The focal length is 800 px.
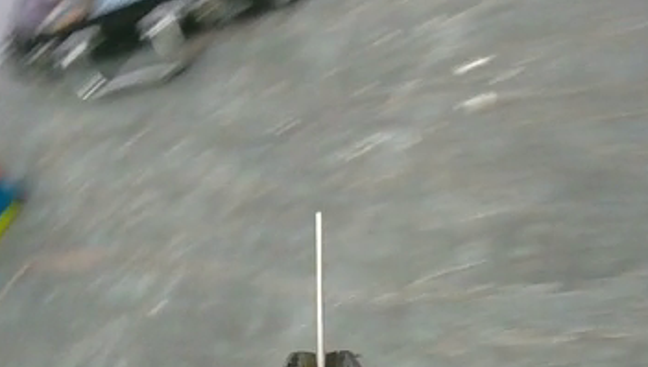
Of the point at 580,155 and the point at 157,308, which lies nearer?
the point at 580,155

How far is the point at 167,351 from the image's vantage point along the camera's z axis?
0.45m

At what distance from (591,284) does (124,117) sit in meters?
0.38

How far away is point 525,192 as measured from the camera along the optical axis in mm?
366

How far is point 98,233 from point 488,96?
282 mm

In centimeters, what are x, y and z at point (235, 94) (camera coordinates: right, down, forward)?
(-5.7, -5.6, 52.5)

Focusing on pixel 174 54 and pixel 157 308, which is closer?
pixel 157 308

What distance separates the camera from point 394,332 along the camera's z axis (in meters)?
0.37

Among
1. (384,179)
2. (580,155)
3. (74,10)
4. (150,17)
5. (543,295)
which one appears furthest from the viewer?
(74,10)

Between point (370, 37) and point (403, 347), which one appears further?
point (370, 37)

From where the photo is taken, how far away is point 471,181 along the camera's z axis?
1.268 feet

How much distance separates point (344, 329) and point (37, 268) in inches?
10.92

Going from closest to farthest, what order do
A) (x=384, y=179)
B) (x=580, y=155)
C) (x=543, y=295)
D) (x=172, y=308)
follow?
(x=543, y=295) < (x=580, y=155) < (x=384, y=179) < (x=172, y=308)

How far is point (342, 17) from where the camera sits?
49.8 centimetres

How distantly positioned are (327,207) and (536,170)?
11.6cm

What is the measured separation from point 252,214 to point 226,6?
15.1 cm

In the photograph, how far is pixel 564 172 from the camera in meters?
0.36

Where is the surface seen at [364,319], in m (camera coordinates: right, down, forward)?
(0.020, 0.067, 0.383)

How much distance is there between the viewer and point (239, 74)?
0.53 m

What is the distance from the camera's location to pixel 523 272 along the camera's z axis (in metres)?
0.35

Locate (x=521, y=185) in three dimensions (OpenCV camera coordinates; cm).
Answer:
(9.1, 0.1, 36.9)

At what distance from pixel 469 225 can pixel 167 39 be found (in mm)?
279

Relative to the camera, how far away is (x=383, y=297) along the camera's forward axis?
383 mm
